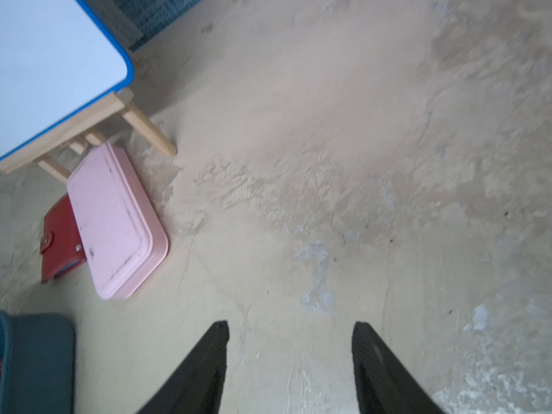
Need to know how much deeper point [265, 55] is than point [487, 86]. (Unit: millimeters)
115

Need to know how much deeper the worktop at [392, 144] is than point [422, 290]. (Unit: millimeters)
34

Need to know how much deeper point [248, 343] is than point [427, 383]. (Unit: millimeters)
61

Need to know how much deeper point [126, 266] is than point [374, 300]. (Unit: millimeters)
84

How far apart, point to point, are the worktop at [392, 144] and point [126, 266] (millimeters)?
299

